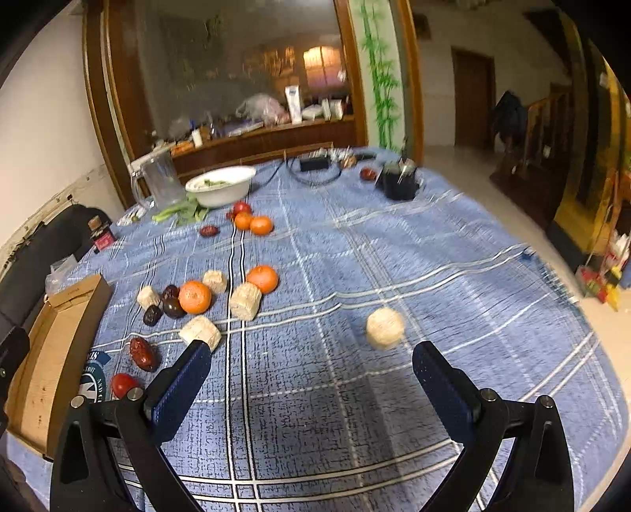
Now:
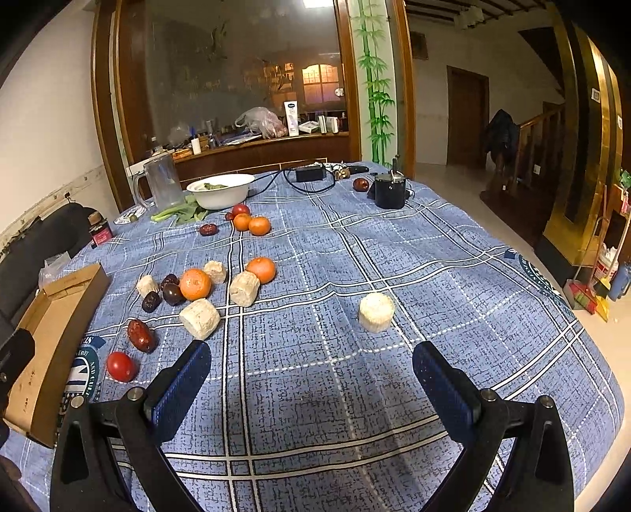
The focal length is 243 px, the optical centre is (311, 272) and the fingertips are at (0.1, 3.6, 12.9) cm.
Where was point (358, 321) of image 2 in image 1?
[365, 339]
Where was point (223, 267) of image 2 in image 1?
[224, 276]
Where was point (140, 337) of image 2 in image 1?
[142, 357]
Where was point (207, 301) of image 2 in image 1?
[206, 319]
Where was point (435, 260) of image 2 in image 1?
[448, 264]
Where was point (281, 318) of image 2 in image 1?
[284, 334]
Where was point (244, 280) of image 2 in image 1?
[244, 294]
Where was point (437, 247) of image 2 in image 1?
[451, 247]
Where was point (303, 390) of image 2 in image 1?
[307, 416]
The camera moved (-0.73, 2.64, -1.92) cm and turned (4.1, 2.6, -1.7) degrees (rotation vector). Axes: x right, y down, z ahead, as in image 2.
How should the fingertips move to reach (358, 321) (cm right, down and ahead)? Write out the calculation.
Match in image 1: (365, 339)
Lens distortion: small
With the camera's turn undone = (365, 339) rotated by (-4.1, -2.6, 1.7) degrees = (352, 359)
Shift in y = 359 - 321 = 38 px
Pixels from centre = 359 - 272 = 87 px
Depth = (focal length * move down - pixels from centre * move ahead) / shift = (243 * 2.64 - 87 * (-1.92)) / 38 = (641.52 - (-167.04)) / 38 = 808.56 / 38 = 21.3 cm
Right of the camera ≈ 4.2 cm
Down from the camera ≈ 4.5 cm
Offset = (right, down, depth) - fingertips = (4.2, 4.5, 21.3) - (0.1, 3.6, 12.9) = (4.1, 0.9, 8.4) cm
Between the fingers? no
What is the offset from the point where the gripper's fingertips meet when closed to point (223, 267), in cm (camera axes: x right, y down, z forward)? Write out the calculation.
Match in image 1: (224, 276)
Lens distortion: small
With the camera's turn undone = (224, 276) rotated by (-4.1, -2.6, 1.7) degrees = (211, 291)
Shift in y = 291 - 267 = 24 px
Pixels from centre = 291 - 272 = 19 px
Depth = (focal length * move down - pixels from centre * move ahead) / shift = (243 * 2.64 - 19 * (-1.92)) / 24 = (641.52 - (-36.48)) / 24 = 678 / 24 = 28.2 cm
Right of the camera ≈ -10.7 cm
Down from the camera ≈ -0.5 cm
Offset = (right, down, depth) - fingertips = (-10.7, -0.5, 28.2) - (0.1, 3.6, 12.9) = (-10.8, -4.1, 15.3) cm
Between the fingers? no
